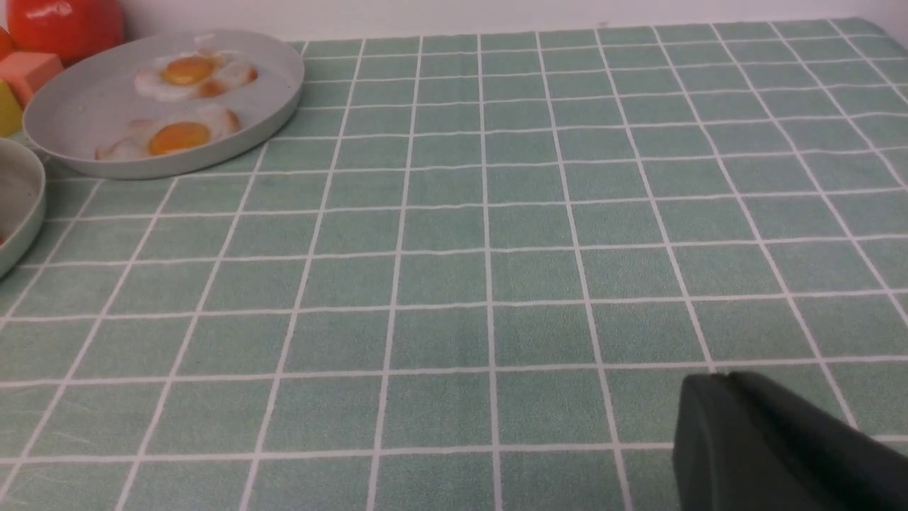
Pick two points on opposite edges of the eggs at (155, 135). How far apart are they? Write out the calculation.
True span: about 8.9 cm
Edge pixels: (97, 148), (237, 118)
Apparent span = sqrt((237 - 97)^2 + (148 - 118)^2) = 143 px
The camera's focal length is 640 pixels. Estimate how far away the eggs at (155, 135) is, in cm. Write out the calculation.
Depth = focal length * true span / apparent span = 640 * 8.9 / 143 = 39.8 cm
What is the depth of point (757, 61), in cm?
47.9
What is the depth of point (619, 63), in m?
0.488
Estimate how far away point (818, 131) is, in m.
0.408
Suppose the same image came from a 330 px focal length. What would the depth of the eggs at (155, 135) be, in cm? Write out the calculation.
Depth = focal length * true span / apparent span = 330 * 8.9 / 143 = 20.5 cm
